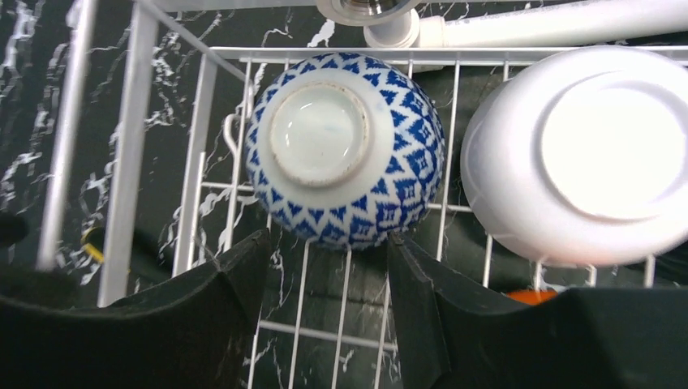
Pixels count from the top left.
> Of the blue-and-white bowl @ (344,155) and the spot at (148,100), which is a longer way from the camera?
spot at (148,100)
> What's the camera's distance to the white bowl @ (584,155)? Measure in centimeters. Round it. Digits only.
14
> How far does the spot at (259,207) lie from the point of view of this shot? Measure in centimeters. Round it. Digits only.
27
